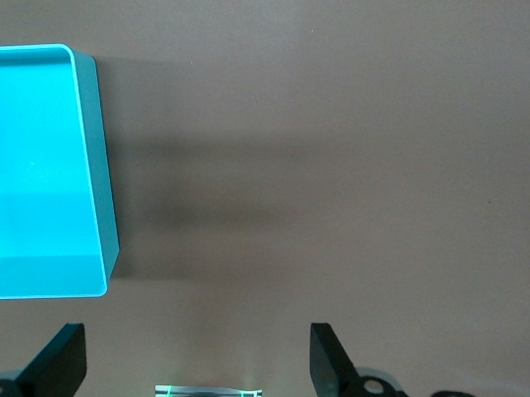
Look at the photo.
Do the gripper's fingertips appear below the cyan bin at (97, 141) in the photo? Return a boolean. True.
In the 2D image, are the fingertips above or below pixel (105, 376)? In the 2D image, the fingertips are above pixel (105, 376).
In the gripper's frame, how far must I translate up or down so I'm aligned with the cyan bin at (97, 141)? The gripper should go 3.6 inches up.
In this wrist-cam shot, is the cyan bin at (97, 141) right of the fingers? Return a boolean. False
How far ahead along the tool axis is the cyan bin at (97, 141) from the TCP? Looks like 13.7 inches.
